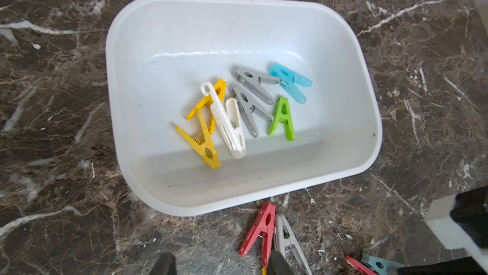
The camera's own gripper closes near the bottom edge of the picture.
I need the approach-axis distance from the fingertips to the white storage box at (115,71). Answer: Approximately 10 centimeters.
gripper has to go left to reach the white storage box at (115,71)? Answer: Yes.
